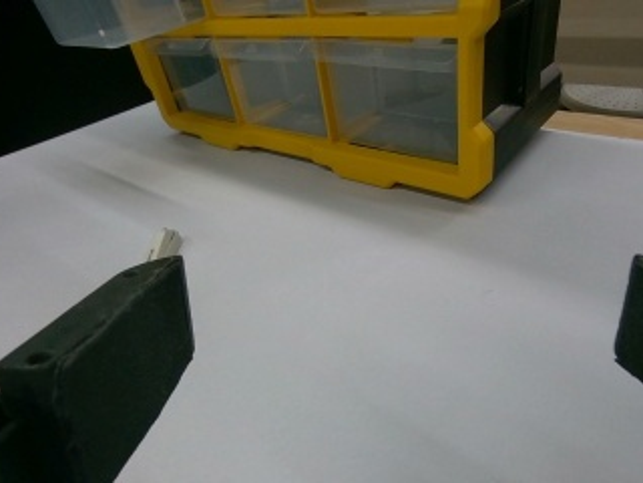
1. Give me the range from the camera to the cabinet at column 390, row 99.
Approximately 30.3 cm
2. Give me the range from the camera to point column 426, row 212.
Approximately 29.5 cm
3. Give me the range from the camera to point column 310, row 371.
Approximately 20.7 cm
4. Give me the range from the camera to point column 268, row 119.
Approximately 40.7 cm
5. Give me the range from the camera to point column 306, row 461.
Approximately 17.2 cm
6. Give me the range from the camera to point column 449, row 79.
Approximately 26.3 cm
